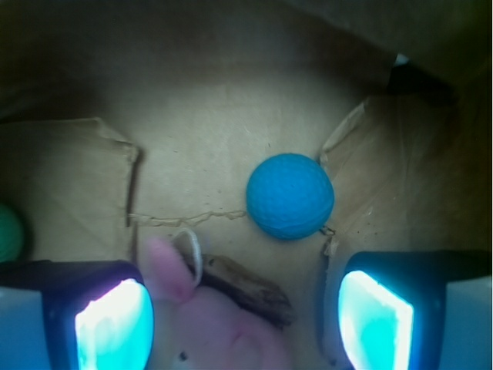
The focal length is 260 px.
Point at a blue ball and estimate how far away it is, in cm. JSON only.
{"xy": [290, 195], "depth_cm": 10.9}
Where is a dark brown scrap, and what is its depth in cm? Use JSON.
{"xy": [246, 281], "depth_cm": 12.2}
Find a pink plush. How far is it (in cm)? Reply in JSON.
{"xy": [224, 327], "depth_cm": 10.5}
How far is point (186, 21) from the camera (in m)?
0.111
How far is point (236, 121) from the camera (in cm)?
13.8
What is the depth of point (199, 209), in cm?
13.9
